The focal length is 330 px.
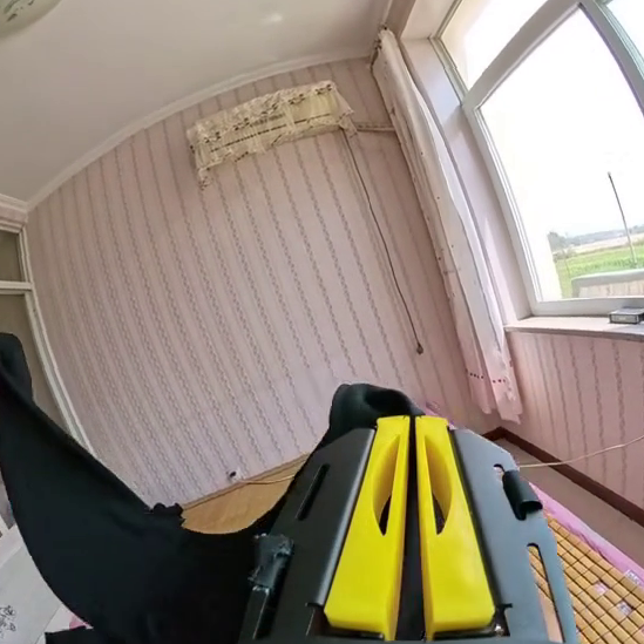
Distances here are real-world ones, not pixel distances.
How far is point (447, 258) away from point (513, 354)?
0.67 meters

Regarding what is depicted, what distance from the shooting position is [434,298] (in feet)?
6.49

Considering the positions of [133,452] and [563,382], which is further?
[133,452]

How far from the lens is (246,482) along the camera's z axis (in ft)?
5.89

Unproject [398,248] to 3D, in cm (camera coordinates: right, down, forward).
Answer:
(43.9, -45.8, 198.9)

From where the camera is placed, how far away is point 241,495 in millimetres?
1664

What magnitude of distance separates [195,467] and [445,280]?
1.91m

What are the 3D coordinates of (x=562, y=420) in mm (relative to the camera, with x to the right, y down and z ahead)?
(1126, 416, 1224)

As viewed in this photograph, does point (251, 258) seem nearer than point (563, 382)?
No

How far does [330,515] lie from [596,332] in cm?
135.1

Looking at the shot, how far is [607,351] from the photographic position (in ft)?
3.01

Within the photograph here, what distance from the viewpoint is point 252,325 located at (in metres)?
1.95

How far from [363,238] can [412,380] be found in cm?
90.9

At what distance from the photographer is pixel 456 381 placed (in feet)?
6.38

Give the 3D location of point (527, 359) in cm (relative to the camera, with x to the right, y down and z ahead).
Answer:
(103.4, 14.8, 146.0)

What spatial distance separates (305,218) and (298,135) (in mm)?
571

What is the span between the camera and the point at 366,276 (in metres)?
1.98

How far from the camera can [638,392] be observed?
0.77 meters

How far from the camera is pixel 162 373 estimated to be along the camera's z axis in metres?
1.92

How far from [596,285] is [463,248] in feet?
2.35

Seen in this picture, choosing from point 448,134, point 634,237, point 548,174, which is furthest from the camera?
point 448,134

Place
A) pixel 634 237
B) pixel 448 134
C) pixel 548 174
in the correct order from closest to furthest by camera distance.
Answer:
pixel 634 237 < pixel 548 174 < pixel 448 134

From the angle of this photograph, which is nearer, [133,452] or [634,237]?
[634,237]
